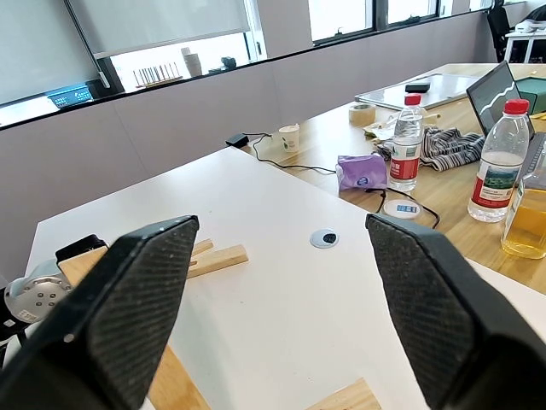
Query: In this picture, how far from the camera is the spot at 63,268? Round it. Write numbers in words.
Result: Nine inches
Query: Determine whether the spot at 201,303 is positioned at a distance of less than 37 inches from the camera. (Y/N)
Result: Y
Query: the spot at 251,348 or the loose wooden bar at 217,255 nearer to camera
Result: The spot at 251,348
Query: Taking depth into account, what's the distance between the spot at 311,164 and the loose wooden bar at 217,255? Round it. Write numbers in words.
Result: Nineteen inches
